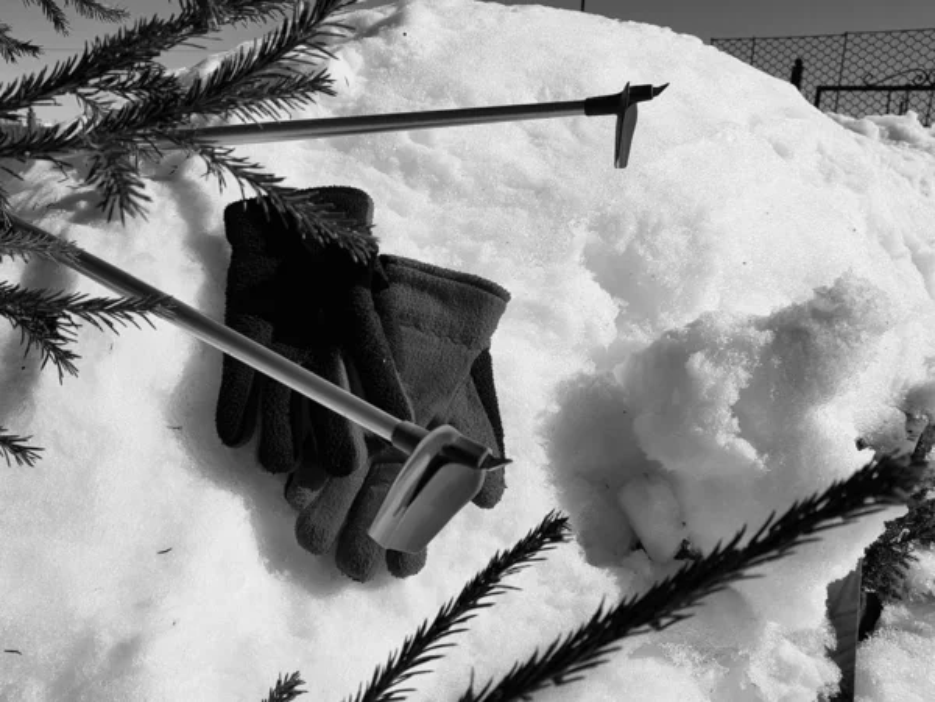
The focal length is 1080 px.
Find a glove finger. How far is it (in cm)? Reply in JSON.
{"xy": [494, 426], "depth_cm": 85.3}
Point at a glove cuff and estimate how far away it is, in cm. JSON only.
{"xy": [443, 301], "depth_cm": 85.4}
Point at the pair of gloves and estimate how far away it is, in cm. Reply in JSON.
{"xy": [362, 356], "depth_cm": 80.0}
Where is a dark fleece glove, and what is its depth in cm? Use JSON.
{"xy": [433, 393], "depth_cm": 82.8}
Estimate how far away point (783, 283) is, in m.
0.985
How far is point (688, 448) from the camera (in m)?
0.825
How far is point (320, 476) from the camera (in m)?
0.793
